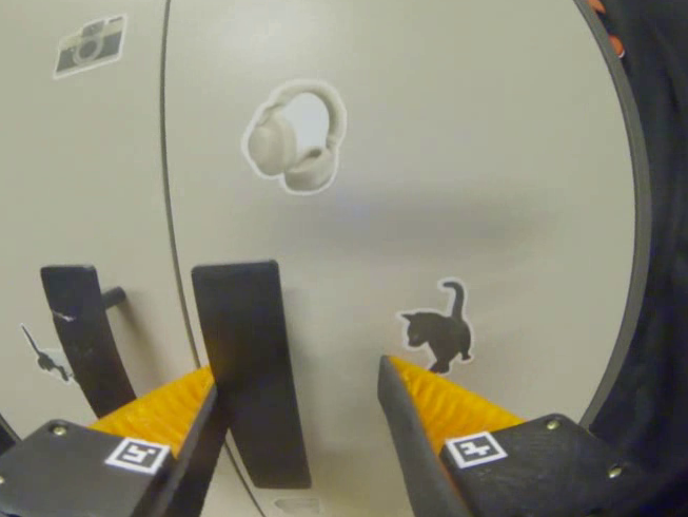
Operator: What's the camera's distance to the spot at [556, 253] in millimeters? Number only.
Robot: 155
Operator: What's the range from the camera to the spot at [342, 261] in millimeters? Number only.
Robot: 147
Operator: Camera-to-spot at [137, 217] range in millimeters? Number only.
Robot: 134
Operator: depth from camera for the spot at [268, 472]
Use millimeters. Number only.
Robot: 130
Operator: Which of the spot at [415, 81] and the spot at [178, 439] is the camera farther from?
Robot: spot at [415, 81]
Operator: Compute the depth of the spot at [243, 399] in camera coordinates. Use millimeters. Number only.
Robot: 116
Operator: Not the pixel distance, the real one: how far is the spot at [556, 253] from the spot at [137, 217] in millimeters? Number only.
Robot: 212
Operator: Next, the distance between the spot at [178, 439] and the spot at [243, 399]. Use millimeters. Number only.
Robot: 36
